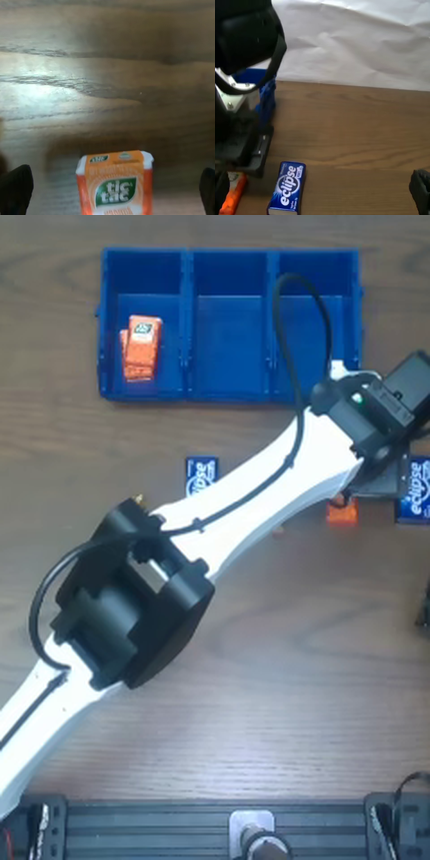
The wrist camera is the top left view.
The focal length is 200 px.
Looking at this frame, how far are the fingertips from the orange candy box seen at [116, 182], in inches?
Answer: 0.1 inches
